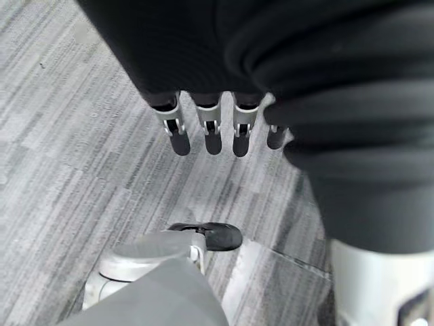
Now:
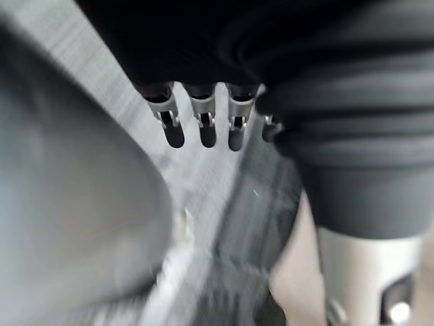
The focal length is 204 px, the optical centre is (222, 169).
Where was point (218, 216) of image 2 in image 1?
[284, 220]
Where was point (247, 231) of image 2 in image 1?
[313, 236]
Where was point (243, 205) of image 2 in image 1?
[308, 211]
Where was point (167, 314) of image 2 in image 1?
[241, 300]
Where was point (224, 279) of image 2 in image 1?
[290, 277]
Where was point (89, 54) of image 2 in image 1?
hidden
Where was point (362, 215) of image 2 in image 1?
on the gripper
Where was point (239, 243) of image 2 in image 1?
[305, 246]
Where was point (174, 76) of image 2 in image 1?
on the gripper
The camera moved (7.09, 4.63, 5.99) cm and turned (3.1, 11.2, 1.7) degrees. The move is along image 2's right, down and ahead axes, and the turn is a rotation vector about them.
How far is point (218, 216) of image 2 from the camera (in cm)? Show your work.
In image 1: (284, 220)
Lens distortion: small
Without the rotation = (284, 220) rotated by (-3.1, -11.2, -1.7) degrees = (245, 228)
Parallax in x = 245 - 218 = 27 px
Pixels from centre = 245 - 222 = 23 px
Depth = (focal length * move right - pixels from centre * move ahead) / parallax = (204 * 7.09 - 23 * 5.99) / 27 = (1446.36 - 137.77) / 27 = 1308.59 / 27 = 48.5 cm
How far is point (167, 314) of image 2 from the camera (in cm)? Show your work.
In image 1: (241, 300)
Lens distortion: small
Without the rotation = (241, 300) rotated by (-3.1, -11.2, -1.7) degrees = (205, 316)
Parallax in x = 205 - 167 = 38 px
Pixels from centre = 205 - 222 = -17 px
Depth = (focal length * move right - pixels from centre * move ahead) / parallax = (204 * 7.09 - (-17) * 5.99) / 38 = (1446.36 - (-101.83)) / 38 = 1548.19 / 38 = 40.7 cm
